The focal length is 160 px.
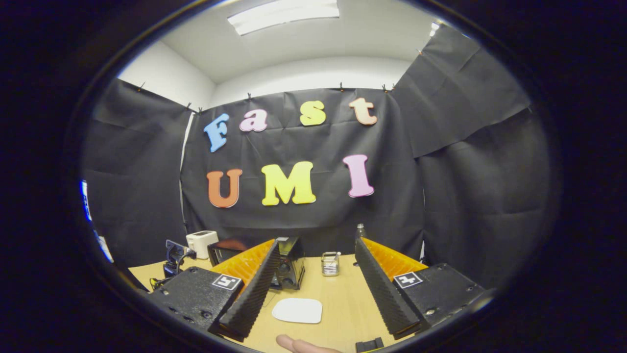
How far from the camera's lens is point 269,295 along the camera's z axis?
39.1cm

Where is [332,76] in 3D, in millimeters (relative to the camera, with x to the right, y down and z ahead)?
(178, -1209, 1280)

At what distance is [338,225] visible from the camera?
3.024ft

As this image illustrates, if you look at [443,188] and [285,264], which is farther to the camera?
[443,188]

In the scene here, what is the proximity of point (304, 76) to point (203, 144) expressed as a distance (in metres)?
1.265

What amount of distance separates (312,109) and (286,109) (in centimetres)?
20.2

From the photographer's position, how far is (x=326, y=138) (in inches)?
41.92

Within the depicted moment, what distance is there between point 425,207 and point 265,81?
2.017 meters

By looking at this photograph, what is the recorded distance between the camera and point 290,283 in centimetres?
42.2

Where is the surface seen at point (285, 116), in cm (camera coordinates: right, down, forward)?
(-22.8, -54.6, 110.5)

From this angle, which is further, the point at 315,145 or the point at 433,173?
the point at 315,145

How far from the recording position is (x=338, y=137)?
1.044 m

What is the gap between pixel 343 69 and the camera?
1324 mm

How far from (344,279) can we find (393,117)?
1.212 m

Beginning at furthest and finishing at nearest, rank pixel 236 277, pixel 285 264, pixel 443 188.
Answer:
pixel 443 188
pixel 285 264
pixel 236 277

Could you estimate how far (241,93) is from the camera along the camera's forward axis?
136.2 centimetres

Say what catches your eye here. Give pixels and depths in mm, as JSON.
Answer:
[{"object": "wooden tabletop", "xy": [338, 294], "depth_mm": 394}]

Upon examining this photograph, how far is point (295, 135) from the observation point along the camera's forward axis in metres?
1.075
